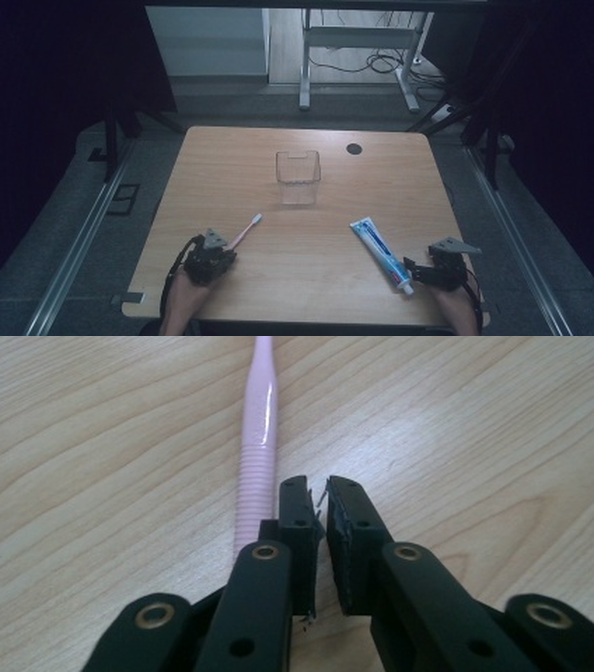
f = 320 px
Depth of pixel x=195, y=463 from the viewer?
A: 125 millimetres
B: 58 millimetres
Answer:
A: 125 millimetres
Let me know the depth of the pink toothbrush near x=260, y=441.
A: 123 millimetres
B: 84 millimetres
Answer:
A: 123 millimetres
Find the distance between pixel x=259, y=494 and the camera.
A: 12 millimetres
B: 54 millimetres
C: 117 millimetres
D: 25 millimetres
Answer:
C: 117 millimetres
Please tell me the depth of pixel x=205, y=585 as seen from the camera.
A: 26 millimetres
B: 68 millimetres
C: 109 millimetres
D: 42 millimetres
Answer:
C: 109 millimetres
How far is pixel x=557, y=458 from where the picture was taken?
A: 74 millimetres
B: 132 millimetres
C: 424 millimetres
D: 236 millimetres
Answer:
B: 132 millimetres
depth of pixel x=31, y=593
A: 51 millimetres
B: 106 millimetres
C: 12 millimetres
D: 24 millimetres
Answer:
B: 106 millimetres
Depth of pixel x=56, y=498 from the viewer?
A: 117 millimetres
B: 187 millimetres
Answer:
A: 117 millimetres
